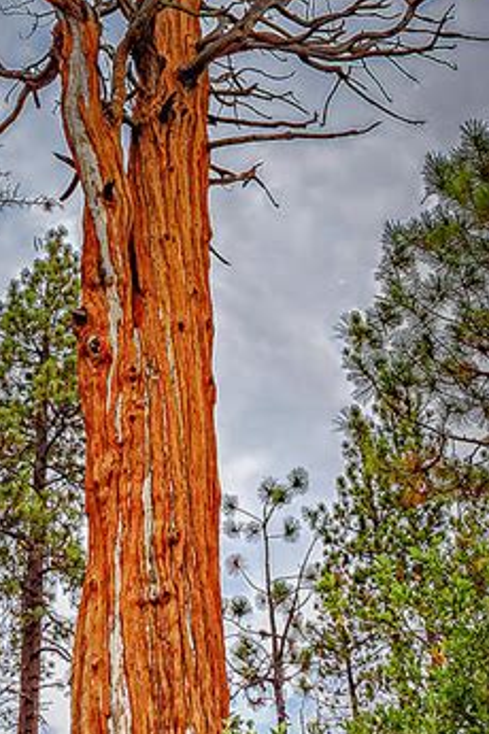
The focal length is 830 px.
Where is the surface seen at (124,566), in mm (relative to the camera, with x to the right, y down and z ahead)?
(-534, 853, 3727)

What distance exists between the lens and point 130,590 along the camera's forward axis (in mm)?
3692

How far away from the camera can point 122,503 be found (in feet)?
12.6

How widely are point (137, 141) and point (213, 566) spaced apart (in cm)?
245

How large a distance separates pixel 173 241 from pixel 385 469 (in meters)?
3.24

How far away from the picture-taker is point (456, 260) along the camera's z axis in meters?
5.87

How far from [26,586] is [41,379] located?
105 inches

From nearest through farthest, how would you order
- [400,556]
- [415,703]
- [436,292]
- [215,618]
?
1. [415,703]
2. [215,618]
3. [436,292]
4. [400,556]

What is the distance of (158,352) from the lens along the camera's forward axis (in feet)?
13.6

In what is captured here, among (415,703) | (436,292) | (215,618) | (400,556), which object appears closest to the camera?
(415,703)

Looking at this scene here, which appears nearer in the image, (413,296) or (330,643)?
(413,296)

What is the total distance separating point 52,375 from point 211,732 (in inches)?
322

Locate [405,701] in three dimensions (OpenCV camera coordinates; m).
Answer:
(0.44, 0.92, 2.56)

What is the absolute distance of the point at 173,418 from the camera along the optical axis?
4026 millimetres

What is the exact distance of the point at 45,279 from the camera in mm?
11881

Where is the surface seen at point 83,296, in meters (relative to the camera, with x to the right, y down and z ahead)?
(-0.83, -0.37, 4.23)

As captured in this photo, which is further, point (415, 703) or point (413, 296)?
point (413, 296)

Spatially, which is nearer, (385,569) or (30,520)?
(385,569)

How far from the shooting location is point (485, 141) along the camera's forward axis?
5.62m

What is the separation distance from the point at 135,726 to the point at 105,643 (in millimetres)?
331

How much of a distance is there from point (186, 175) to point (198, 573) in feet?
7.21

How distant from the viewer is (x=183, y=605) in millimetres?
3724

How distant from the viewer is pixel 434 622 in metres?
2.70
